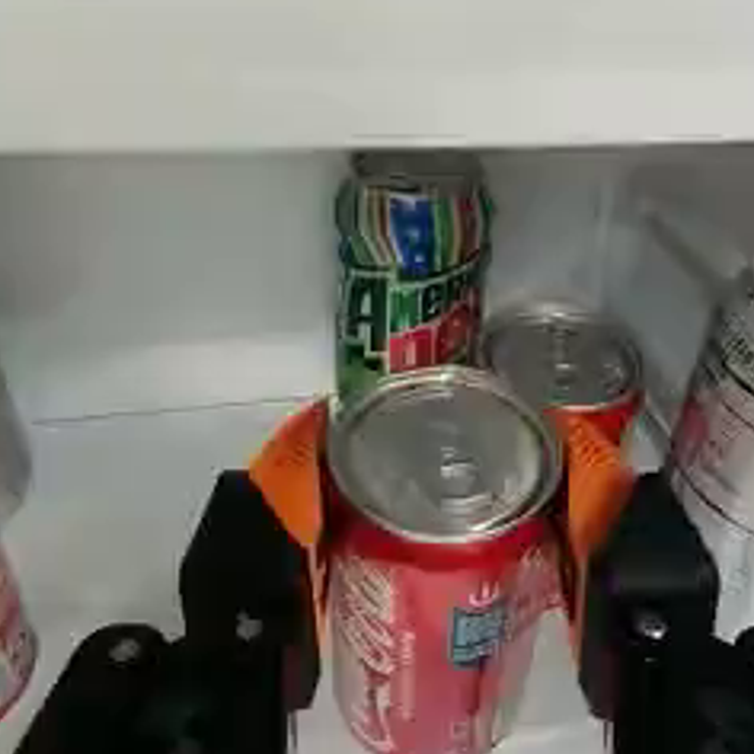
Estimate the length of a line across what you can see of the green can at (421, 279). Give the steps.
Real span ~ 6.1 cm
Edges: (337, 279), (484, 279)
Apparent span = 484 - 337 = 147 px
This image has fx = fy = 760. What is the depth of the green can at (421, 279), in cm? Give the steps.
Distance = focal length * real span / apparent span = 760 * 6.1 / 147 = 31.5 cm
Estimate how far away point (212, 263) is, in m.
0.343
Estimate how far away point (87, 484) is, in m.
0.332
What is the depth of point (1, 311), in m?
0.332
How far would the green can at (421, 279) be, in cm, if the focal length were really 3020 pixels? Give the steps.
Distance = focal length * real span / apparent span = 3020 * 6.1 / 147 = 125.3 cm
